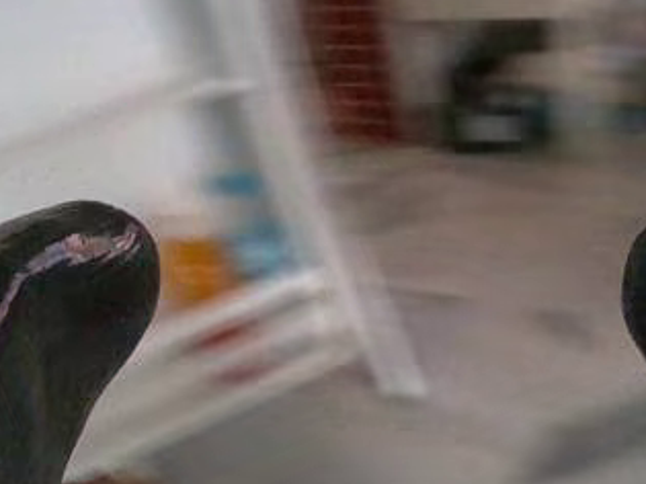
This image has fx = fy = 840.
Operator: Tell me if the spot at (167, 48) is farther away than the spot at (74, 390). (Y/N)
Robot: Y
Operator: What is the depth value of the spot at (25, 103)?
Robot: 32.4 inches
Operator: Work out how far the spot at (25, 103) is from the spot at (167, 48).
Robot: 5.9 inches
